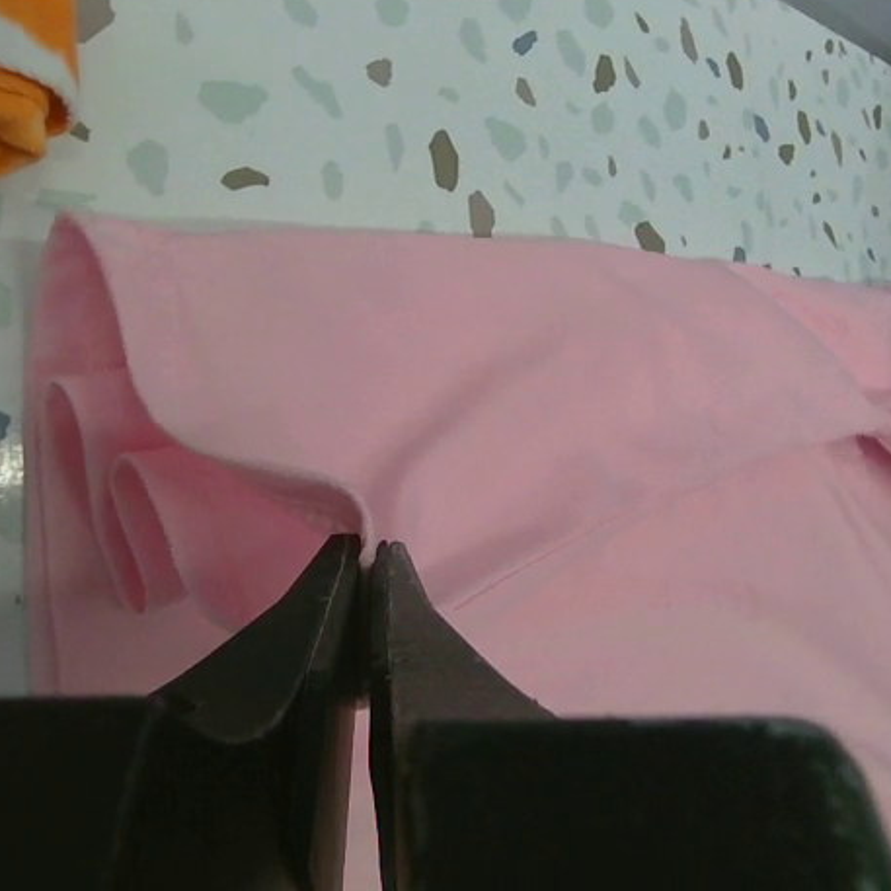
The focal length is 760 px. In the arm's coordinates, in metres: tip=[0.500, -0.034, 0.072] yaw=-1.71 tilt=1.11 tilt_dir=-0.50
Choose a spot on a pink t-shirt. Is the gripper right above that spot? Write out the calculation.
Pink t-shirt: at (663, 476)
Going straight down, the gripper lands at: (292, 553)
Offset right in the picture ≈ 0.169 m
Offset up in the picture ≈ 0.029 m
Picture right, in the arm's axes = (cos(yaw), sin(yaw)) = (cos(-1.71), sin(-1.71)) = (-0.139, -0.990)
Picture up, in the arm's axes = (-sin(yaw), cos(yaw)) = (0.990, -0.139)
Move = offset right × picture right + offset up × picture up = 0.169 × (-0.139, -0.990) + 0.029 × (0.990, -0.139) = (0.005, -0.171) m
New position = tip + move = (0.500, -0.034) + (0.005, -0.171) = (0.505, -0.205) m
Distance to move = √(0.005² + (-0.171)²) = 0.171 m
Lined up (within 0.02 m)? 0.171 ≥ 0.02, so no
